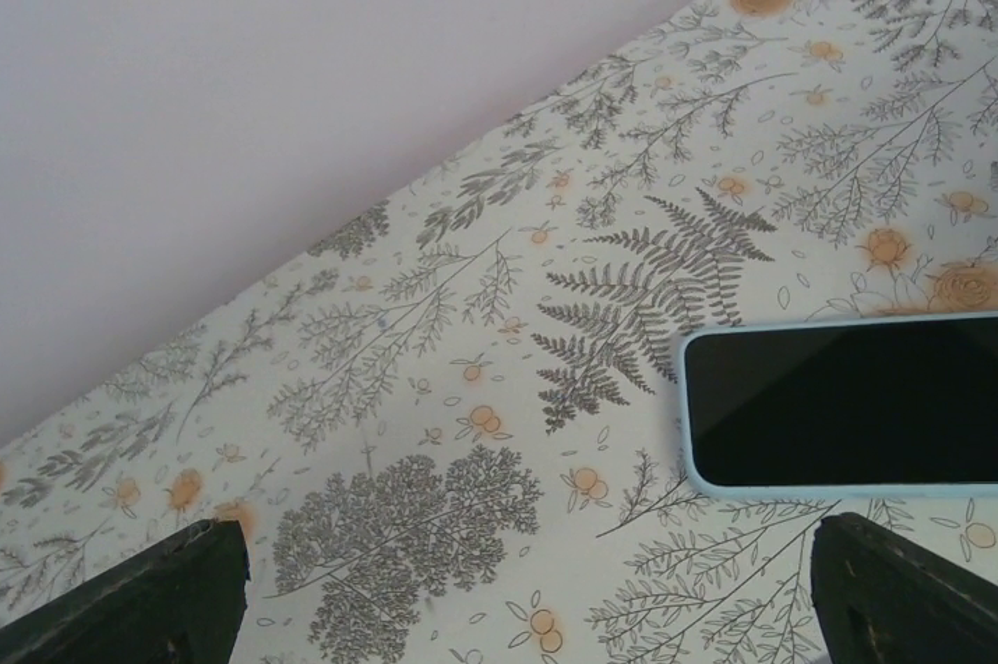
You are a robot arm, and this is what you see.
**Distance the end effector must still advance to come level with the pale blue case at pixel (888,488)? Reply in plain English.**
11.8 cm along the approach axis.

**How far laterally do the gripper fingers have to travel to be aligned with the pale blue case? Reply in plain English.**
That's 14.4 cm right.

**Along the approach direction, how far is the table cover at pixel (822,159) past the fingertips? Reply in plain English.**
The table cover: 26.1 cm.

**From the gripper's perspective, how far above or below its aim is the table cover? Reply in plain English.**
Go 2.0 cm up.

**For the next grasp on the phone, shift left or shift right? Reply in plain English.**
Right, judging by the image.

